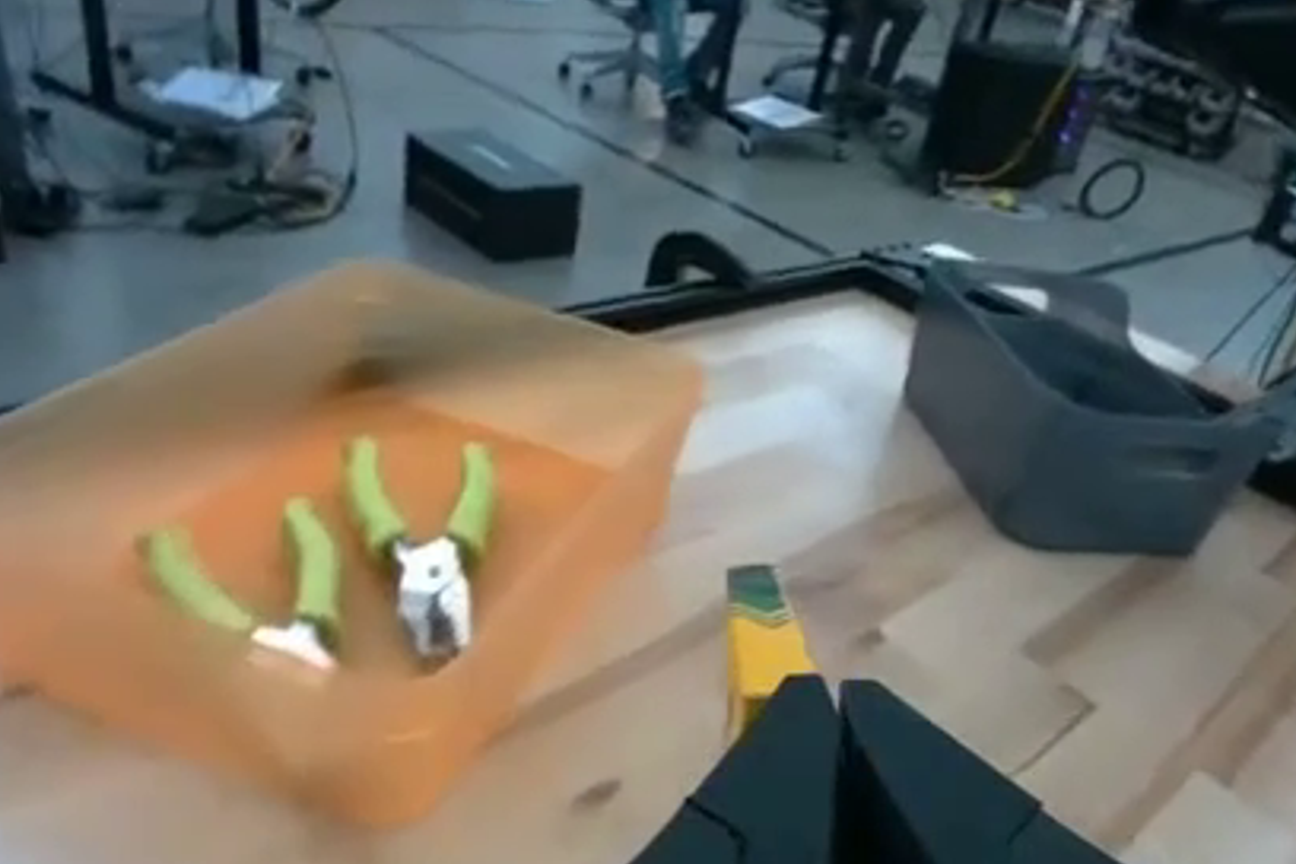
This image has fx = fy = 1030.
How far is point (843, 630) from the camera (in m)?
0.435
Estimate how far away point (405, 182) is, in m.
3.158
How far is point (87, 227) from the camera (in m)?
2.559
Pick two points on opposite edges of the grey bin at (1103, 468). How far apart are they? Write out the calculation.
True size ≈ 20.5 cm
Opposite edges: (924, 295), (1205, 534)
Size in pixels = √((1205 - 924)² + (534 - 295)²) = 369 px
